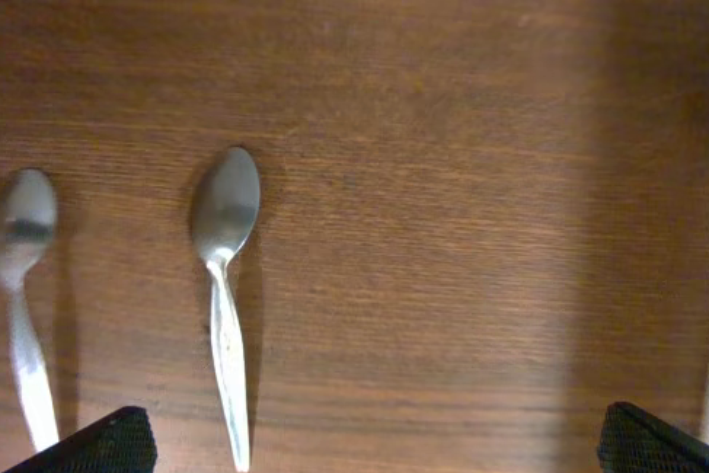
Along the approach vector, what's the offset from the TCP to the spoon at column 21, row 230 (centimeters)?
about 10.1 centimeters
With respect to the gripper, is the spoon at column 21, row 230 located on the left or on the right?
left
